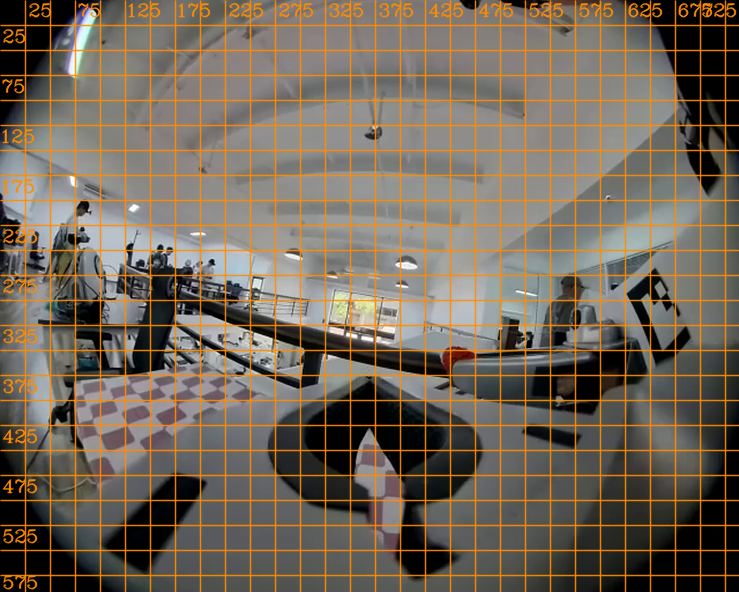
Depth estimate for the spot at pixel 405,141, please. 7.5 ft
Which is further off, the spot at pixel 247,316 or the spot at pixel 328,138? the spot at pixel 328,138
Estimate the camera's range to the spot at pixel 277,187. 12.2 ft
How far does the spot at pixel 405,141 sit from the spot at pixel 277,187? 10.6 ft
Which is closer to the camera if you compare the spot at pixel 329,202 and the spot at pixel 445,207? the spot at pixel 445,207
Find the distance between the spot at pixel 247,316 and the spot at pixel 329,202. 14.8 ft
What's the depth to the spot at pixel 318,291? 20.7 ft
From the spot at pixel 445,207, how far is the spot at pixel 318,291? 16.2 ft
